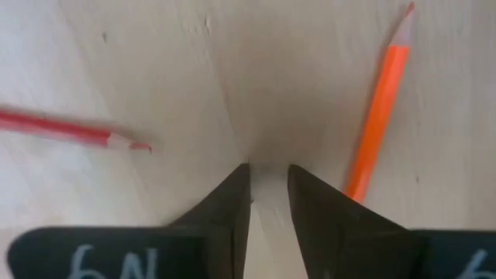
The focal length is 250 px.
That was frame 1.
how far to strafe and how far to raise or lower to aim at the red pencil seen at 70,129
Left: 3.3 inches / up: 0.9 inches.
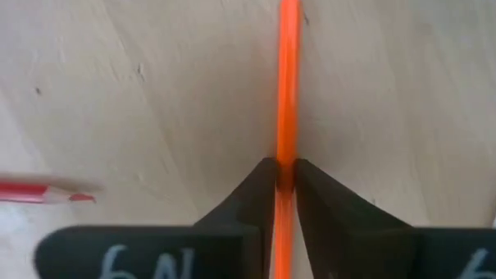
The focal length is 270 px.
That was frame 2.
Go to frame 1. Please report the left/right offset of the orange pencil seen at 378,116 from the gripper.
Right: 1.6 inches.
